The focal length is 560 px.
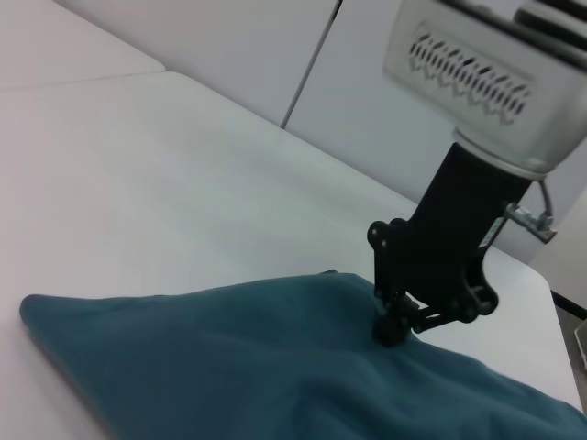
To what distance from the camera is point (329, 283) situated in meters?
0.393

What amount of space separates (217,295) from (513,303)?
0.368 metres

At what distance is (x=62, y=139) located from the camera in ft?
1.567

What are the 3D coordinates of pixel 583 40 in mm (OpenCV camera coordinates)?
(127, -78, 241)

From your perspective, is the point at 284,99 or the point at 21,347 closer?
the point at 21,347

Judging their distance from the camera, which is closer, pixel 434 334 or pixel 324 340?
pixel 324 340

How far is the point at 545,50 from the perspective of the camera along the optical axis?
0.244m

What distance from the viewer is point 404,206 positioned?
2.306 ft

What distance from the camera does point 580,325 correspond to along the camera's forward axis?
8.717 feet

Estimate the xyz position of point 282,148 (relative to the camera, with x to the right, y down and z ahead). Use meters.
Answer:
(-0.006, -0.093, 0.697)

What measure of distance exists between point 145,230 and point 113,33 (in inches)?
20.20

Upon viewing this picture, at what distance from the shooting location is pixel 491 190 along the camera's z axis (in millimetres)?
296

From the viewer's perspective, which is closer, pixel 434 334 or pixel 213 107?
pixel 434 334

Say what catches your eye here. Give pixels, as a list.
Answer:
- shirt (229, 367)

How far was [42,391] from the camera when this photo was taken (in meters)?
0.261

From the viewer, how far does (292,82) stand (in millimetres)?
744

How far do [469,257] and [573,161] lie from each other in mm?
430

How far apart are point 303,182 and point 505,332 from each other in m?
0.258
